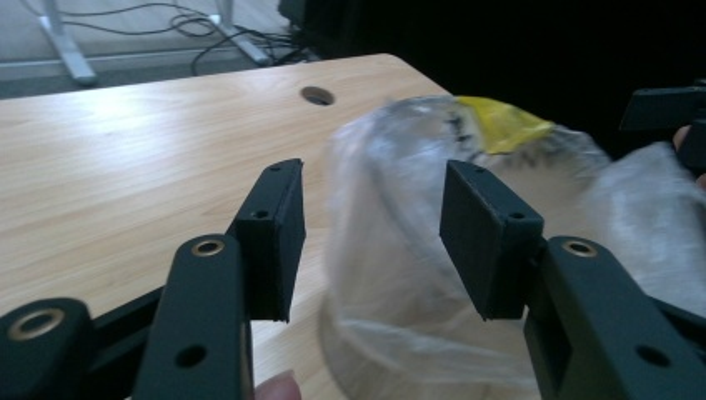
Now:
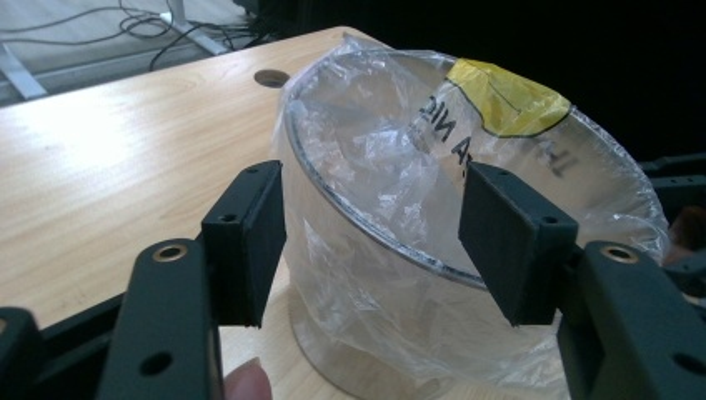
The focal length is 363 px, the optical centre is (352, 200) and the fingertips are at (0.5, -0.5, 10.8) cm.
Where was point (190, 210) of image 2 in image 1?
[232, 210]
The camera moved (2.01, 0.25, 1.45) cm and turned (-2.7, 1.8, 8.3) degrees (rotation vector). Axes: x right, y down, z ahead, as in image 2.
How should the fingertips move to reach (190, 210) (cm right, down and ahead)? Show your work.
In image 1: (232, 210)
Lens distortion: small
Without the rotation = (232, 210) rotated by (2.7, -1.8, -8.3) degrees = (221, 211)
Disparity in x = 221 - 190 = 31 px
Pixels from centre = 221 - 352 = -131 px
Depth = (focal length * move right - pixels from centre * move ahead) / disparity = (363 * 2.01 - (-131) * 1.45) / 31 = (729.63 - (-189.95)) / 31 = 919.58 / 31 = 29.7 cm
Right of the camera ≈ -13.4 cm
Down from the camera ≈ 0.9 cm
Offset = (right, down, depth) - fingertips = (-13.4, 0.9, 29.7) - (0.5, -0.5, 10.8) = (-13.9, 1.4, 18.9) cm
Between the fingers? no
